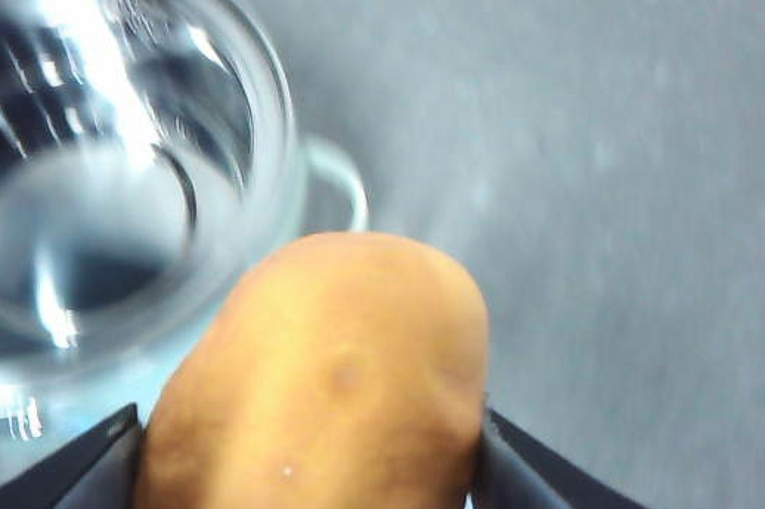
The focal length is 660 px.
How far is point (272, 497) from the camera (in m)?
0.10
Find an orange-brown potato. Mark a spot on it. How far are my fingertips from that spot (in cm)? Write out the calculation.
Where the fingertips would meet: pixel (303, 421), depth ≈ 13.4 cm
Orange-brown potato: pixel (313, 435), depth ≈ 10.1 cm
Ahead = object depth - fingertip depth = 10.1 - 13.4 = -3.3 cm
Right of the fingertips ≈ 0.2 cm
Down from the fingertips ≈ -0.4 cm
Straight-line distance = √(ahead² + right² + down²) = √((-3.3)² + 0.2² + (-0.4)²) = 3.3 cm
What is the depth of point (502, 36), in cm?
46.7
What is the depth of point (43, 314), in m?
0.36
